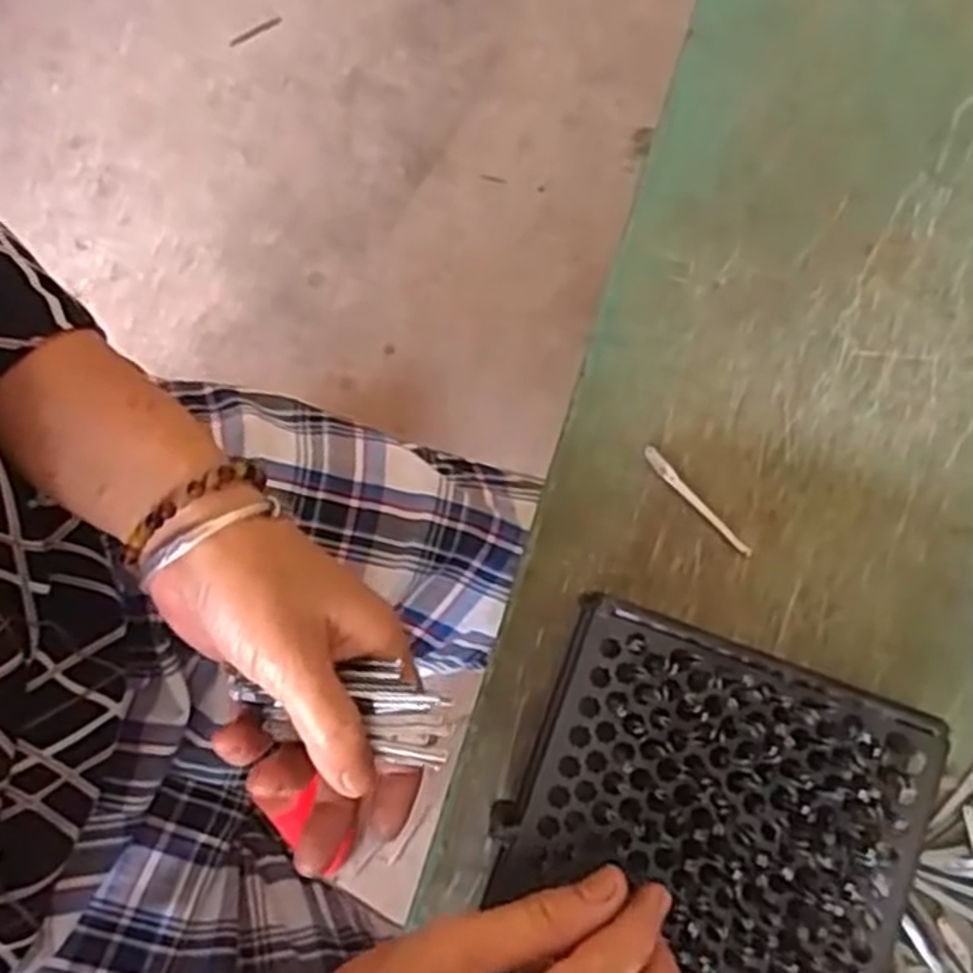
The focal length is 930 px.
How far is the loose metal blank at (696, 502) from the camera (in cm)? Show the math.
Edge pixels: (644, 447), (748, 557)
True span ≈ 7.1 cm
Span in the image = sqrt((748 - 644)^2 + (557 - 447)^2) = 151 px
Distance = focal length * true span / span in the image = 930 * 7.1 / 151 = 43.7 cm
